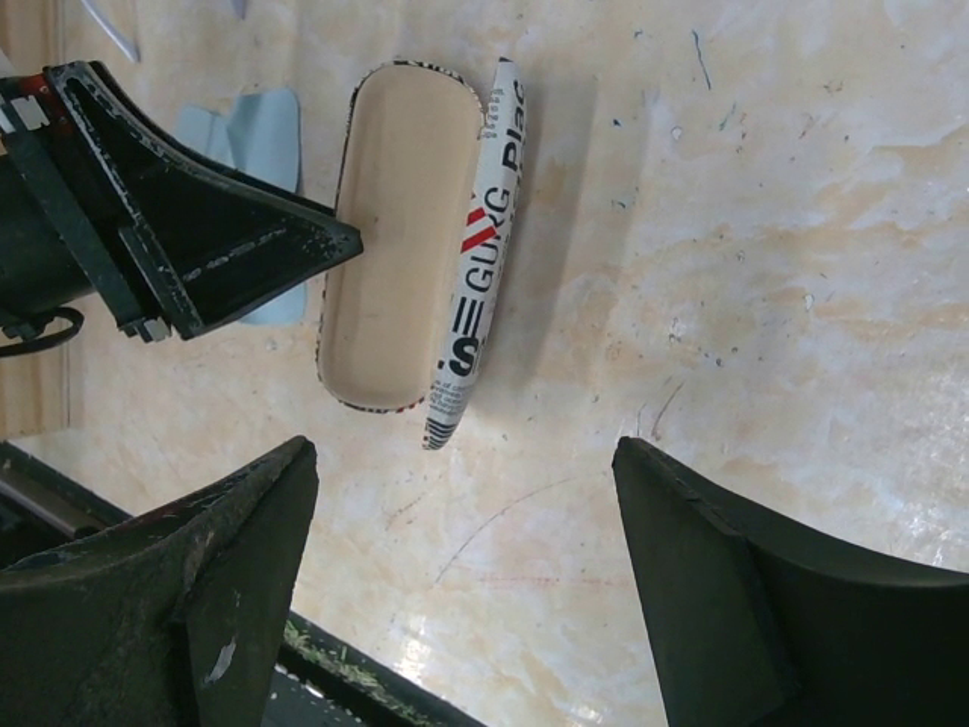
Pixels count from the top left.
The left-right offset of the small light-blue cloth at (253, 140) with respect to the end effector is 13.2 centimetres left.
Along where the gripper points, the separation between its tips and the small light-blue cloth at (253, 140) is 24.7 centimetres.
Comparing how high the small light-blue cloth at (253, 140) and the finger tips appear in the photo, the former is higher.
